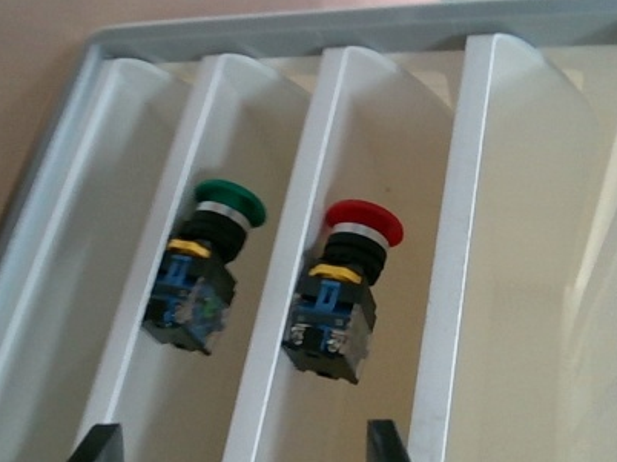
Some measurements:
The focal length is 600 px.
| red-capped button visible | True |
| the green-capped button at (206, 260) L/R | left |
